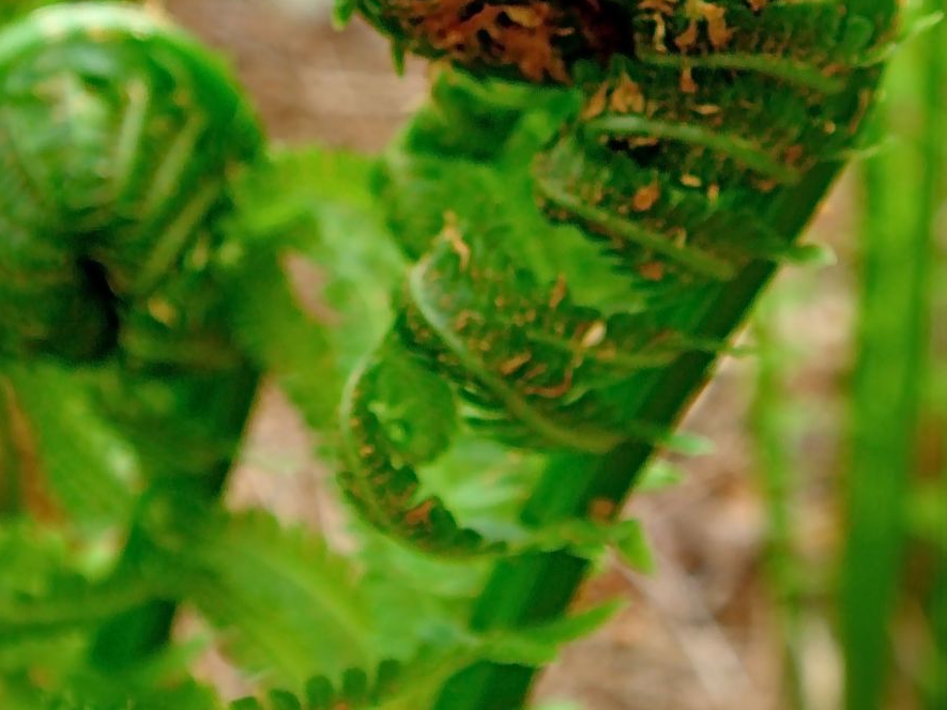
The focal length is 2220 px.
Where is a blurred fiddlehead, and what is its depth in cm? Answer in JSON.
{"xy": [95, 220], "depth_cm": 18.2}
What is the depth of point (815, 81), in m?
0.148
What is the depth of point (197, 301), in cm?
18.6
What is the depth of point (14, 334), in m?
0.187
